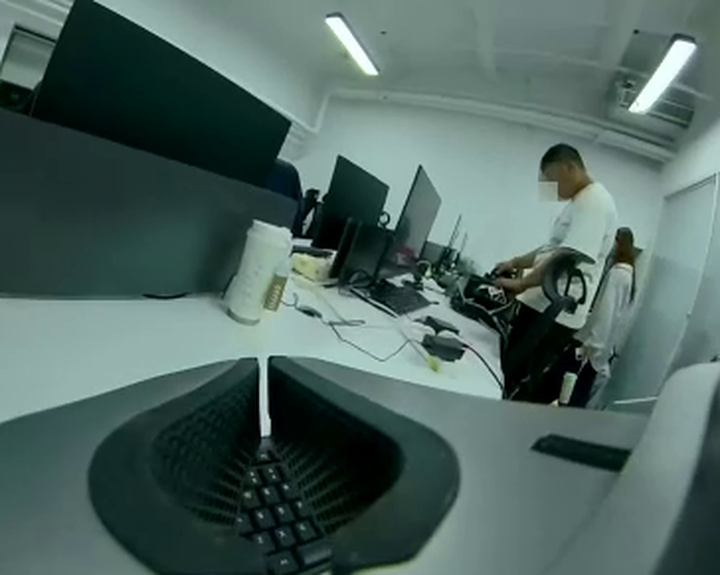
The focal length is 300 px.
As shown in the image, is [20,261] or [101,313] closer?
[20,261]

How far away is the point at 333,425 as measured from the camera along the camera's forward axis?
0.087 m

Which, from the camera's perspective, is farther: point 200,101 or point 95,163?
point 200,101

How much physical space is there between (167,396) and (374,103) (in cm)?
517.1

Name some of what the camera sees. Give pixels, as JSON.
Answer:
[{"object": "keyboard", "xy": [273, 500]}]

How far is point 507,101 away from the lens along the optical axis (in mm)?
3639

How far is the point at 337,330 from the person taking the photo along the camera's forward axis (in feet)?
2.383

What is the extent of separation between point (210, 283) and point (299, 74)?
4482 mm

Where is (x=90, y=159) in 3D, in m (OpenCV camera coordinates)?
(-0.330, -0.150, 0.246)

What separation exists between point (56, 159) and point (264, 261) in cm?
36.9

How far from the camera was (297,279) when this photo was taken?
983 mm

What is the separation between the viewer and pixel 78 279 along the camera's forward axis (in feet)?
1.017

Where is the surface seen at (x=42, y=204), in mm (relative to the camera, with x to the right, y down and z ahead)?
(-378, -82, 218)

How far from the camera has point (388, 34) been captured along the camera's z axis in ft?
10.342

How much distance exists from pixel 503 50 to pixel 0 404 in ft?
15.239

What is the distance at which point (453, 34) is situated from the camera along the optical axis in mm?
2962

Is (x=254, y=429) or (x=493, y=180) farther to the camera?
(x=493, y=180)

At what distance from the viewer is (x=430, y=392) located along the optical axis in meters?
0.094
